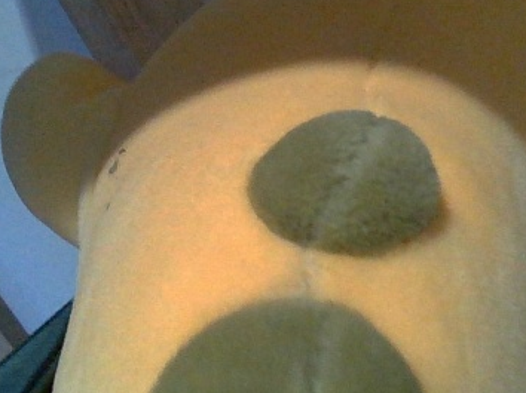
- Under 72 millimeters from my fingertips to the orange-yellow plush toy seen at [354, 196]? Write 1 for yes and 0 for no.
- 1
